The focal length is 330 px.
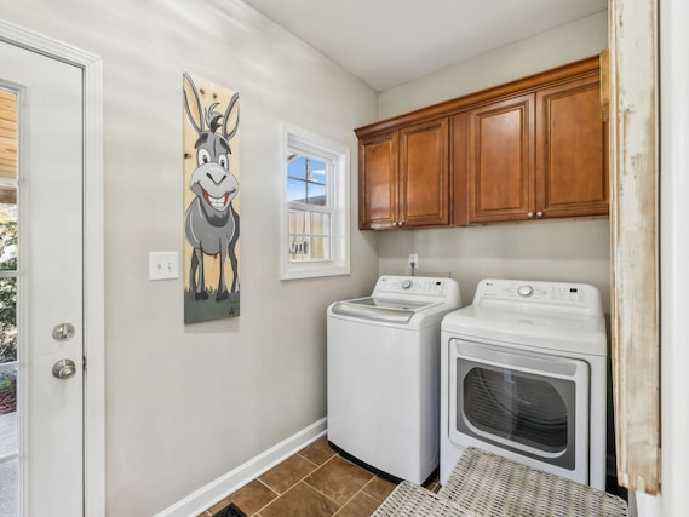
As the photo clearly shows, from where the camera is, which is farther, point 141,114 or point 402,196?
point 402,196

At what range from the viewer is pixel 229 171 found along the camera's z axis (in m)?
1.81

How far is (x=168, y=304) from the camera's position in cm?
159

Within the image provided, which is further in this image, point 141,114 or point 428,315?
point 428,315

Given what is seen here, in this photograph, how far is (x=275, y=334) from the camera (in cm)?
210

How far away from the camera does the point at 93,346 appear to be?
1337 mm

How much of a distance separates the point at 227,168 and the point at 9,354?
3.87 ft

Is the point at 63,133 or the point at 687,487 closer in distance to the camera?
the point at 687,487

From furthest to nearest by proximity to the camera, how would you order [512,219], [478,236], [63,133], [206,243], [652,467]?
[478,236], [512,219], [206,243], [63,133], [652,467]

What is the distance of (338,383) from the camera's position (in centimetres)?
219

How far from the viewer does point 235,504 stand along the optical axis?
1.75m

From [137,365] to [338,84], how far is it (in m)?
2.31

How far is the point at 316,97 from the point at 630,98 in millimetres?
2341

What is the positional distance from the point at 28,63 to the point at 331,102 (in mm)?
1750

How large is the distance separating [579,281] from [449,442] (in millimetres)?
1290

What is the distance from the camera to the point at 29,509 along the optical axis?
1.22 meters

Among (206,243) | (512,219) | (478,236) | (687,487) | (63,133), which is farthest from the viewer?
(478,236)

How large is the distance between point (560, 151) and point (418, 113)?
3.16 ft

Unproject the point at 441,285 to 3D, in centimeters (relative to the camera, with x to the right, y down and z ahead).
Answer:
(68, 19, 236)

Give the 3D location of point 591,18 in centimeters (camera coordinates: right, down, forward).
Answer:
(151, -147, 206)

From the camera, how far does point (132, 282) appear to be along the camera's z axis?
1.46 m

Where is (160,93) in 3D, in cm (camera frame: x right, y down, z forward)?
(-86, -77, 154)

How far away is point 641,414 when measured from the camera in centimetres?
33
